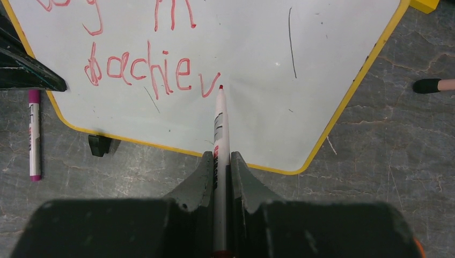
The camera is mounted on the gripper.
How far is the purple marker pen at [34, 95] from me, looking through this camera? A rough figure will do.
299 millimeters
